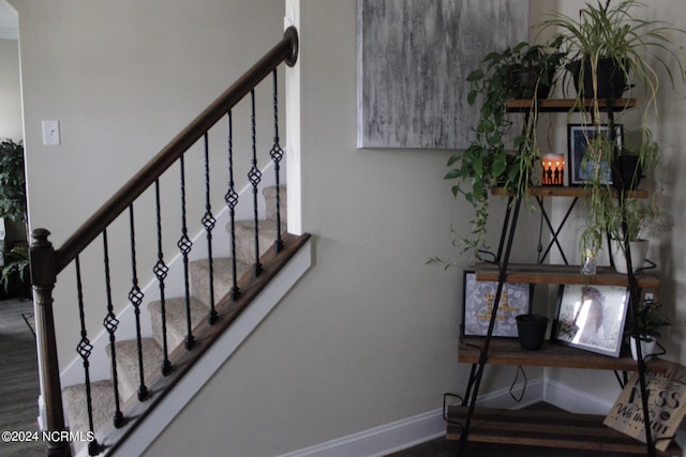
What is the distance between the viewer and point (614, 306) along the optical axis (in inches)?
86.3

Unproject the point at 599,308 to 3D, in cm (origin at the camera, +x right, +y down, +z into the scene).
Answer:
(110, 35, 224)

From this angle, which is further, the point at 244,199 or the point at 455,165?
the point at 244,199

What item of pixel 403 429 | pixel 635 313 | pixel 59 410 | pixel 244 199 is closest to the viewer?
pixel 59 410

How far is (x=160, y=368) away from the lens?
2.01m

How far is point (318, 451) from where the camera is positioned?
216cm

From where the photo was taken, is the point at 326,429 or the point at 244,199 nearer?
the point at 326,429

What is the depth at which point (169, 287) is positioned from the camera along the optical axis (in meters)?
2.91

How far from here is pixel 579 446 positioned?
6.95 feet

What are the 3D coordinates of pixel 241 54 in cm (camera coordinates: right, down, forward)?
(-59, -101, 302)

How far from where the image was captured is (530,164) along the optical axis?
6.59 feet

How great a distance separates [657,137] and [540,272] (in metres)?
0.81

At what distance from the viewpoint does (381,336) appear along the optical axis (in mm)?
2277

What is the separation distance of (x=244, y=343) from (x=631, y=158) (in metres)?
1.64

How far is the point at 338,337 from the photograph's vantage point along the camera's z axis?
7.11ft

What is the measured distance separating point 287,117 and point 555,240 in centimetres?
135

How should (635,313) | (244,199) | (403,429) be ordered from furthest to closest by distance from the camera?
(244,199) → (403,429) → (635,313)

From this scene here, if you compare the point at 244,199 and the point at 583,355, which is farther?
the point at 244,199

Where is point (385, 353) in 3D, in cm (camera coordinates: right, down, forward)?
(19, 55, 229)

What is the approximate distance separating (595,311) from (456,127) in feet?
3.30

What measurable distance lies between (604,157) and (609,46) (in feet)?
1.33

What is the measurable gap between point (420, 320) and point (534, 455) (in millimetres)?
770

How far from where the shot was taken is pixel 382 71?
2125 millimetres
